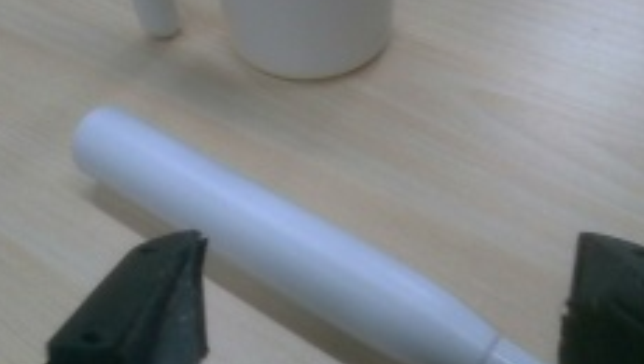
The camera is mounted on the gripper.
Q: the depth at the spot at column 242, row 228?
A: about 17.9 cm
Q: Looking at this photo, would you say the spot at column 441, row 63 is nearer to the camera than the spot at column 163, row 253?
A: no
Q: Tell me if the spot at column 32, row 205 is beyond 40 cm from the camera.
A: no
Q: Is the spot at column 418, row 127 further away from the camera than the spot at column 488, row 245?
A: yes
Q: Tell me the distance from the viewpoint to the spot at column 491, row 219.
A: about 20.0 cm
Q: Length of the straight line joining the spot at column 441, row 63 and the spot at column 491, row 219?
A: about 8.2 cm
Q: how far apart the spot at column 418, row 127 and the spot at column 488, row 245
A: about 5.8 cm
